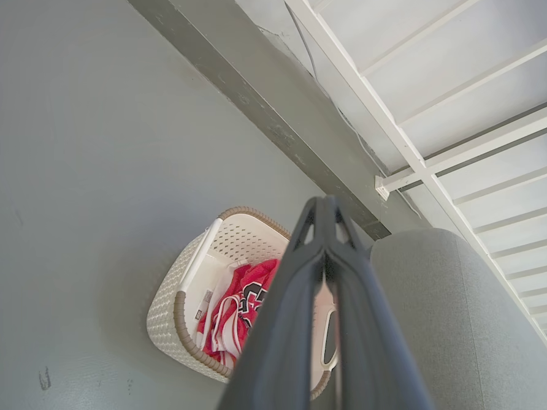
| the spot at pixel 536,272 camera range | 1.114 m |
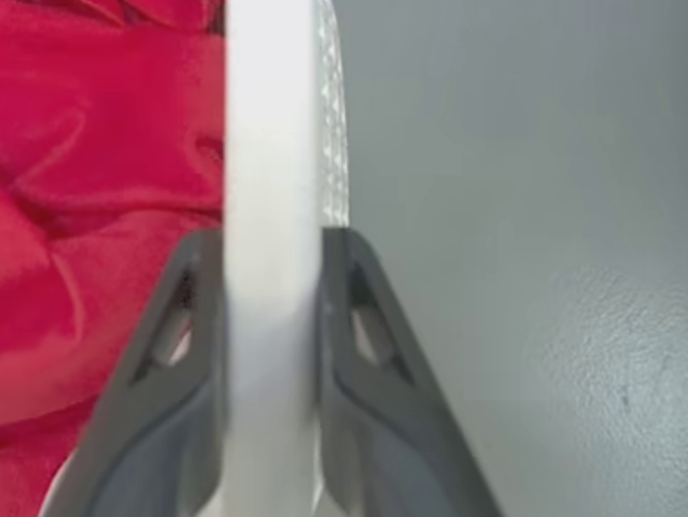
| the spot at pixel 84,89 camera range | 0.169 m |
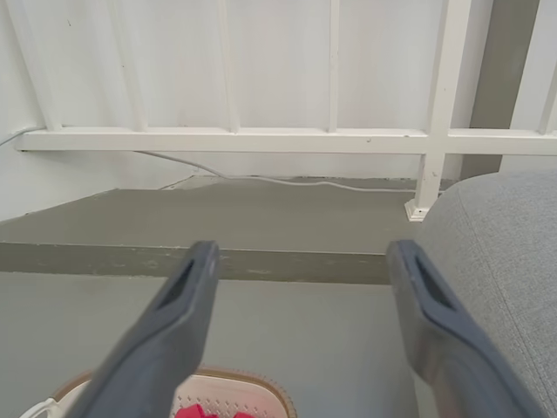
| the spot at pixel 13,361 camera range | 0.708 m |
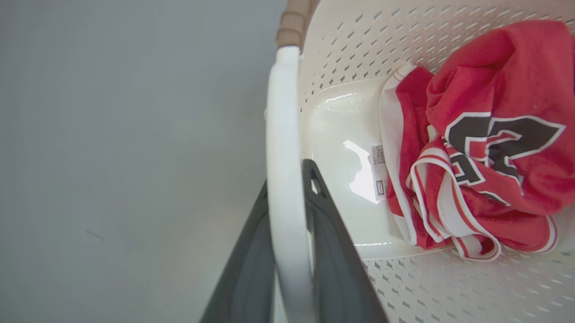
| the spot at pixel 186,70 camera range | 0.247 m |
